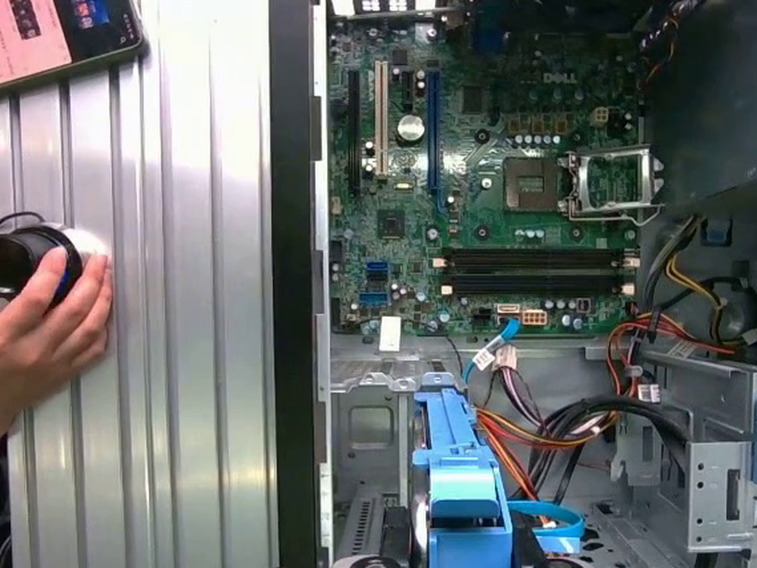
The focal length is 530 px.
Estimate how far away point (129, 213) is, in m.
0.42
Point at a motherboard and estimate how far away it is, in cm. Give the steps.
Pixel: (456, 240)
Endpoints: (484, 331), (486, 38)
Size in pixels = sqrt((486 - 484)^2 + (331 - 38)^2) = 293 px
Actual size ≈ 22.7 cm
Depth = focal length * actual size / size in pixels = 530 * 22.7 / 293 = 41.1 cm
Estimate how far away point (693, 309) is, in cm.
43.2
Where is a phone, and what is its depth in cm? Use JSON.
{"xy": [51, 39], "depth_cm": 40.8}
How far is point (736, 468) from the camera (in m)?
0.28
